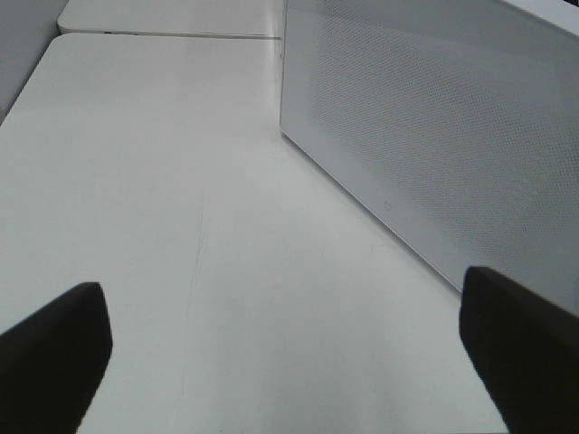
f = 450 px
I need the actual distance from point (270, 344) to point (250, 268), not the on-screen one.
7.6 centimeters
Estimate how far from the lens point (366, 33) is.
35.8 centimeters
Can you estimate how far point (495, 166) is from point (366, 33)?
14.4 centimeters
Who's farther from the camera here, point (270, 344) or point (548, 187)?
point (270, 344)
Depth of point (414, 55) from the viewer?
33.0 centimeters
